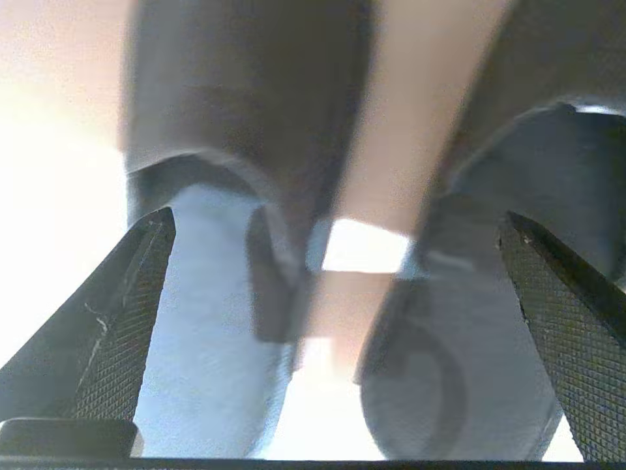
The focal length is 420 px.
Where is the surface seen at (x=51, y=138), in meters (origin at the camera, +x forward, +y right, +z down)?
(0.203, -0.129, -0.048)

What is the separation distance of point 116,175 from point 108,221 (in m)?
0.022

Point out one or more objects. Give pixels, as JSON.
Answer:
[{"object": "slippers", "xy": [253, 164]}]

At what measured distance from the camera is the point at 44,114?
0.666 ft

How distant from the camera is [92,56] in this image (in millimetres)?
202

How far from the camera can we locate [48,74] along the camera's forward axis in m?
0.203

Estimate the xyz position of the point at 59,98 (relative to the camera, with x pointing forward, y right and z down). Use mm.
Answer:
(203, -125, -67)

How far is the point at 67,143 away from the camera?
0.665 feet

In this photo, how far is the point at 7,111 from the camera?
0.668ft

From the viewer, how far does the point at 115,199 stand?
0.661ft

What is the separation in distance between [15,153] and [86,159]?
0.119 feet

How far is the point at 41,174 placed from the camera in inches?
7.99

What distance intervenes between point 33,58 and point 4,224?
0.083m

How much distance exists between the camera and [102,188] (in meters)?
0.202
